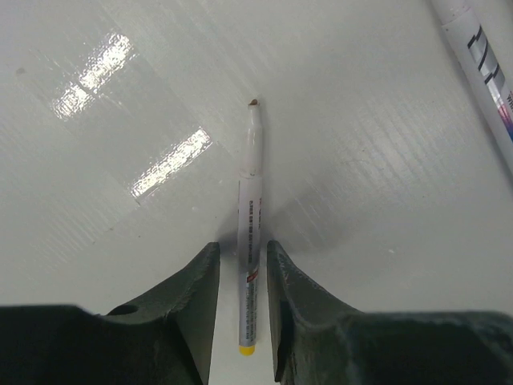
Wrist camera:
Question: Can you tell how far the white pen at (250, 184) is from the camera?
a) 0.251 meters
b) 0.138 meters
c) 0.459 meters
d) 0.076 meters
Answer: b)

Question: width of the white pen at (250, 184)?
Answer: 0.010 meters

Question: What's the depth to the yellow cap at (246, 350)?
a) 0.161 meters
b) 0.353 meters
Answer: a)

